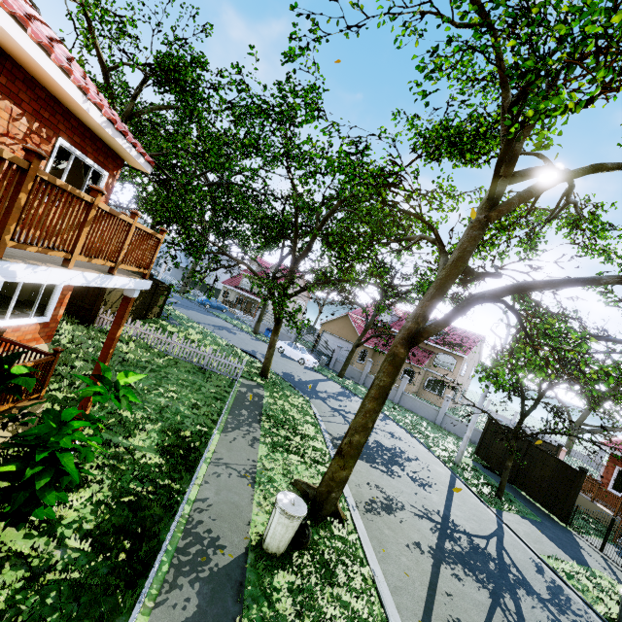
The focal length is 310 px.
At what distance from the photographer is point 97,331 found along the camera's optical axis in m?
13.4

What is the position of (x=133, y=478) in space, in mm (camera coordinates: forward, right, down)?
(6285, -3585, 3388)

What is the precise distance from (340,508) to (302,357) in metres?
19.5

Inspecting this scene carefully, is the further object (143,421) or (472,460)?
(472,460)

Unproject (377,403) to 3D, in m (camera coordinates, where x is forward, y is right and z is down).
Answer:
(7.44, 1.59, 2.22)

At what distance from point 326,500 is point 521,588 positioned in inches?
229

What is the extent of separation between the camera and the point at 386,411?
2194 cm

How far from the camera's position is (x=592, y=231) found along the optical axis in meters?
13.1

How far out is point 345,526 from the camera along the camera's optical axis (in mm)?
7789

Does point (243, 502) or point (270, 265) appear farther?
point (270, 265)

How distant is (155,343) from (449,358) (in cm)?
3096

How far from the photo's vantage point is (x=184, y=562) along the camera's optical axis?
5.05 meters

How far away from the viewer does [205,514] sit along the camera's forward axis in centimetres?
621

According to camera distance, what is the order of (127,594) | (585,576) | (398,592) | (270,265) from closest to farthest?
(127,594)
(398,592)
(585,576)
(270,265)

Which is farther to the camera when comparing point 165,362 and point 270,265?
point 270,265

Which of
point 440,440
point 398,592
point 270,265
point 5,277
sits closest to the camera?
point 5,277

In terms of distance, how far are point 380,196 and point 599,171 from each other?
5.03 meters

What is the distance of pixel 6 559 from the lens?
401cm

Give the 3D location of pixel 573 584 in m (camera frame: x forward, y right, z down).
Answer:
(9.41, 7.95, 8.27)

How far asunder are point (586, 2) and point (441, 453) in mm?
18524

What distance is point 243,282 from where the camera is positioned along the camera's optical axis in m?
49.4

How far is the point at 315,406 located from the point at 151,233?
1335 centimetres

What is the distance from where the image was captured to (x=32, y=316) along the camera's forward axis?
795 centimetres
